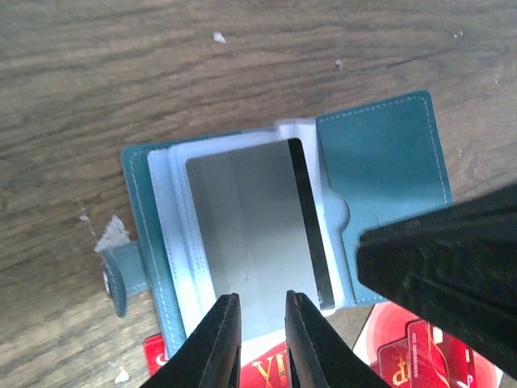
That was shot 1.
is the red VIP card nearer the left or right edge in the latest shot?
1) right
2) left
1
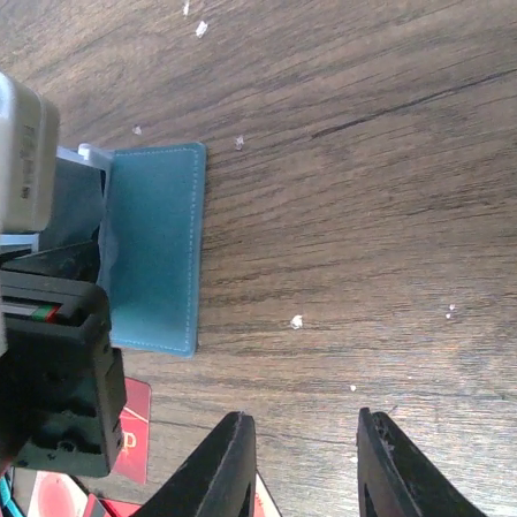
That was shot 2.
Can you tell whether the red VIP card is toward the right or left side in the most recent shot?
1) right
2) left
2
